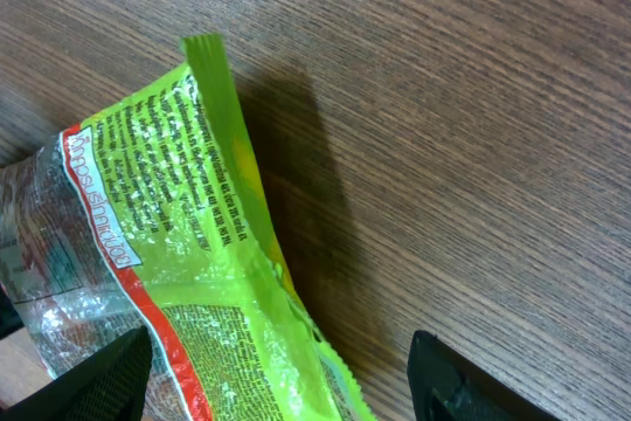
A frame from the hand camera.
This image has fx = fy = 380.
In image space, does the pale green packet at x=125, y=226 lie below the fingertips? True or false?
False.

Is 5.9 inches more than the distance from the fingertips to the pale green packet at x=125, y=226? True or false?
True.

